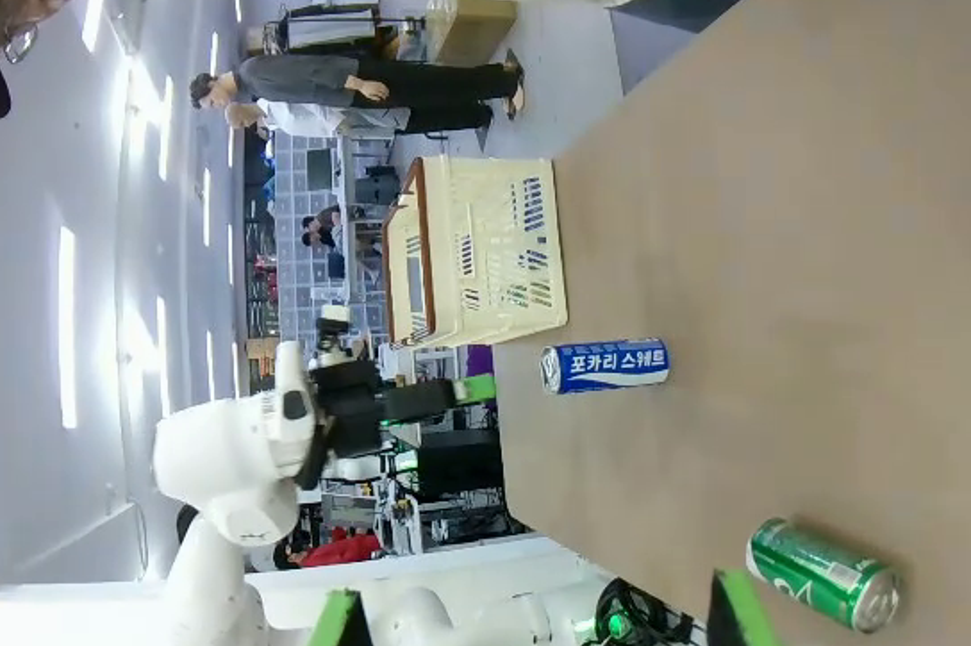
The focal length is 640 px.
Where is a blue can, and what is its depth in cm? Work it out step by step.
Location: (605, 366)
Endpoints: (541, 371), (670, 360)
Apparent size = √((670 − 541)² + (371 − 360)²) = 129 px
Actual size ≈ 14.0 cm
Distance = focal length × actual size / apparent size = 640 × 14.0 / 129 = 69.5 cm
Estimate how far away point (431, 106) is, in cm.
336.3
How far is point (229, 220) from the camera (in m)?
5.67
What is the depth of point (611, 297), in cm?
78.4
